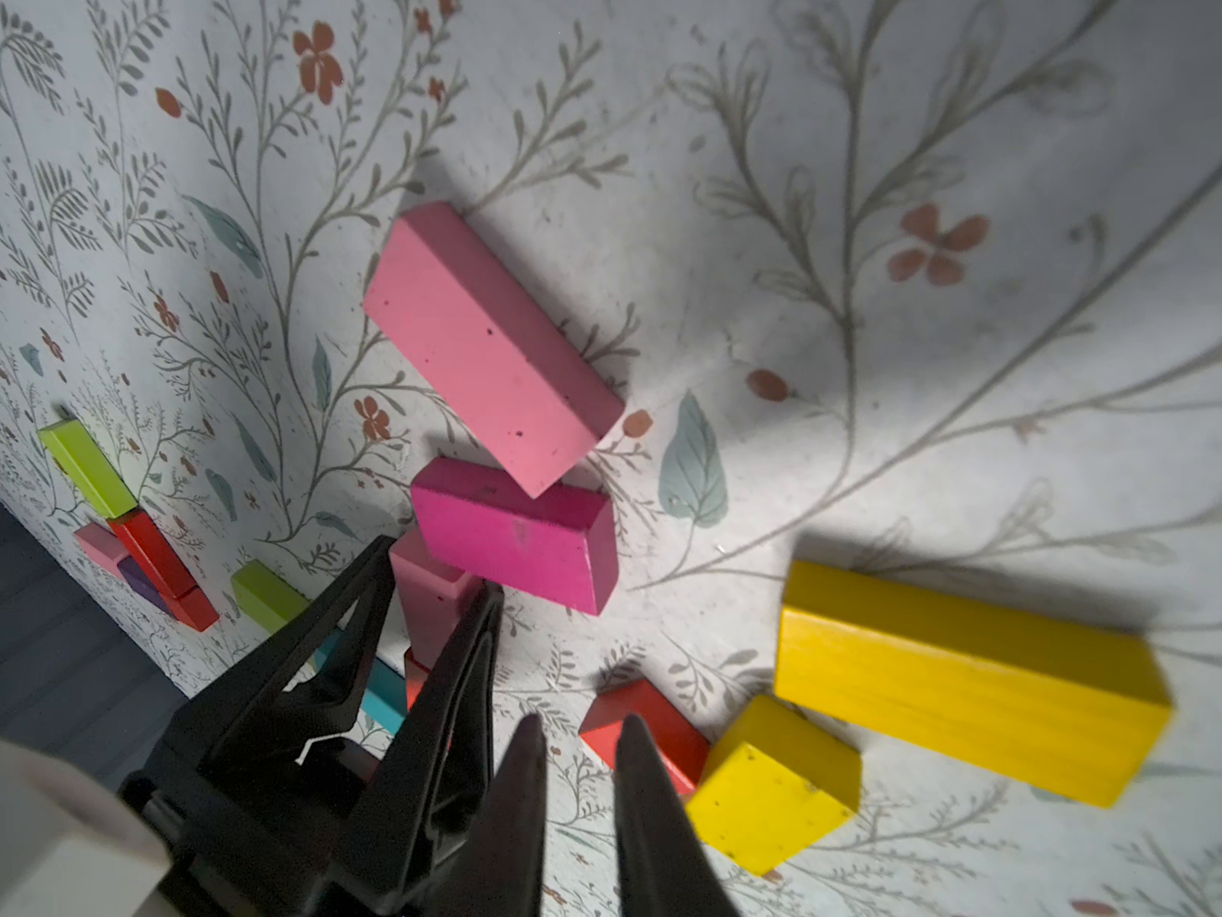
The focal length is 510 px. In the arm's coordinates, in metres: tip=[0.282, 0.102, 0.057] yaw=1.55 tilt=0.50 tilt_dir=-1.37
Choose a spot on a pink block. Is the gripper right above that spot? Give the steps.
Pink block: pixel (447, 303)
Where the gripper would land: (683, 555)
Offset right in the picture ≈ -0.053 m
Offset up in the picture ≈ 0.059 m
Picture right, in the arm's axes = (cos(yaw), sin(yaw)) = (cos(1.55), sin(1.55)) = (0.021, 1.000)
Picture up, in the arm's axes = (-sin(yaw), cos(yaw)) = (-1.000, 0.021)
Move = offset right × picture right + offset up × picture up = -0.053 × (0.021, 1.000) + 0.059 × (-1.000, 0.021) = (-0.060, -0.052) m
New position = tip + move = (0.282, 0.102) + (-0.060, -0.052) = (0.222, 0.050) m
Length of the move = √((-0.060)² + (-0.052)²) = 0.079 m
Lined up (within 0.02 m)? 0.079 ≥ 0.02, so no
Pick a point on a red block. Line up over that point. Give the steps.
Red block: pixel (152, 552)
Where the gripper would land: (683, 555)
Offset right in the picture ≈ -0.351 m
Offset up in the picture ≈ -0.145 m
Picture right, in the arm's axes = (cos(yaw), sin(yaw)) = (cos(1.55), sin(1.55)) = (0.021, 1.000)
Picture up, in the arm's axes = (-sin(yaw), cos(yaw)) = (-1.000, 0.021)
Move = offset right × picture right + offset up × picture up = -0.351 × (0.021, 1.000) + (-0.145) × (-1.000, 0.021) = (0.138, -0.354) m
New position = tip + move = (0.282, 0.102) + (0.138, -0.354) = (0.420, -0.252) m
Length of the move = √(0.138² + (-0.354)²) = 0.380 m
Already lined up (within 0.02 m)? 0.380 ≥ 0.02, so no
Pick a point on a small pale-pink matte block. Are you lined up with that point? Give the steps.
Small pale-pink matte block: pixel (437, 590)
Where the gripper would land: (683, 555)
Offset right in the picture ≈ -0.076 m
Offset up in the picture ≈ -0.036 m
Picture right, in the arm's axes = (cos(yaw), sin(yaw)) = (cos(1.55), sin(1.55)) = (0.021, 1.000)
Picture up, in the arm's axes = (-sin(yaw), cos(yaw)) = (-1.000, 0.021)
Move = offset right × picture right + offset up × picture up = -0.076 × (0.021, 1.000) + (-0.036) × (-1.000, 0.021) = (0.034, -0.077) m
New position = tip + move = (0.282, 0.102) + (0.034, -0.077) = (0.316, 0.025) m
Length of the move = √(0.034² + (-0.077)²) = 0.084 m
Lined up (within 0.02 m)? 0.084 ≥ 0.02, so no
